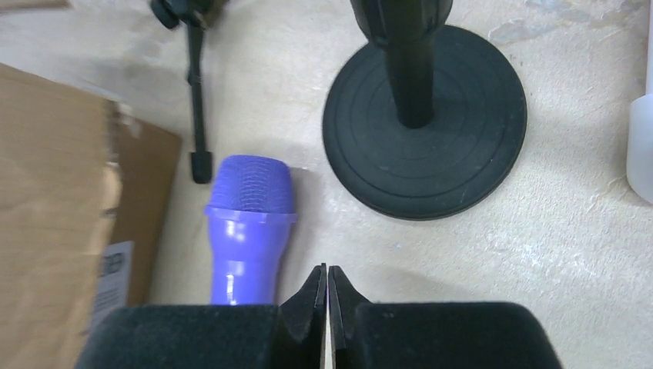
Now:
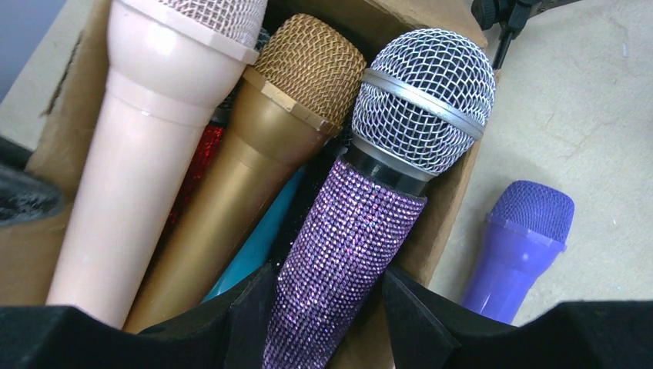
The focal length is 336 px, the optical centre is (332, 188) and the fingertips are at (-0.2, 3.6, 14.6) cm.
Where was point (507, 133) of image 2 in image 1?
[245, 116]
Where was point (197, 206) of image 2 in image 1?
out of view
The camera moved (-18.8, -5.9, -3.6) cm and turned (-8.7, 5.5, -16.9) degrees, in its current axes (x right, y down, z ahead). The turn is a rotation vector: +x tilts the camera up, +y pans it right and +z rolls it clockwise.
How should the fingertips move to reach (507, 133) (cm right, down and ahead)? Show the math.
Same point in image 1: (245, 116)
Lens distortion: small
Without the rotation = (245, 116) rotated by (8.7, -5.5, 16.9) degrees = (239, 29)
Parallax in x = 239 - 507 = -268 px
Pixels from centre = 239 - 332 = -93 px
Depth = (focal length * move right - pixels from centre * move ahead) / parallax = (336 * (-18.8) - (-93) * (-3.6)) / (-268) = (-6316.8 - 334.8) / (-268) = -6651.6 / (-268) = 24.8 cm
Right of the camera = (x - centre x) * depth / focal length = (507 - 332) * 24.8 / 336 = 12.9 cm
Down from the camera = (y - centre y) * depth / focal length = (133 - 188) * 24.8 / 336 = -4.1 cm
From the fingertips = (right, down, depth) - fingertips = (12.9, -4.1, 24.8) - (-0.2, 3.6, 14.6) = (13.1, -7.7, 10.2) cm
Between the fingers? no
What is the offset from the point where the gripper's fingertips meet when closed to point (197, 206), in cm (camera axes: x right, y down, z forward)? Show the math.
Same point in image 1: out of view, so can't triangulate
Depth by eye: about 15.0 cm
Right of the camera = (x - centre x) * depth / focal length = (197 - 332) * 15.0 / 336 = -6.0 cm
Down from the camera = (y - centre y) * depth / focal length = (206 - 188) * 15.0 / 336 = 0.8 cm
From the fingertips = (right, down, depth) - fingertips = (-6.0, 0.8, 15.0) - (-0.2, 3.6, 14.6) = (-5.8, -2.8, 0.4) cm
Between the fingers? no
